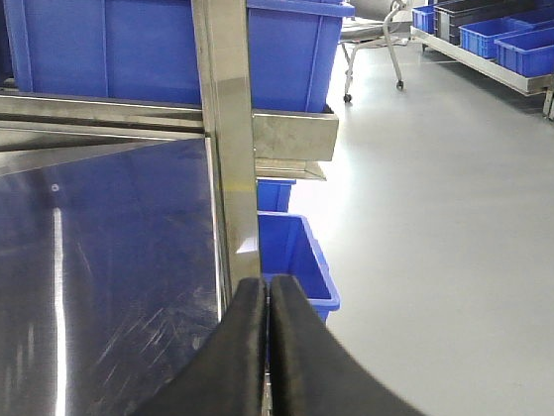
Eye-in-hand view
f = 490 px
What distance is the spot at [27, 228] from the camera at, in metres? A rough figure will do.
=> Approximately 0.44 metres.
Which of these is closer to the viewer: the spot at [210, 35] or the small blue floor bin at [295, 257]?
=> The spot at [210, 35] is closest.
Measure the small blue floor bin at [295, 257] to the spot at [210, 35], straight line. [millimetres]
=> Close to 804 millimetres.
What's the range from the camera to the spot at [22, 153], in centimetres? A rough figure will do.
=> Somewhere near 61 centimetres.
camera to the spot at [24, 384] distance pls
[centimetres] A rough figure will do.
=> Around 29 centimetres.
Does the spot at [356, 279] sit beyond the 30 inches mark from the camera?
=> yes
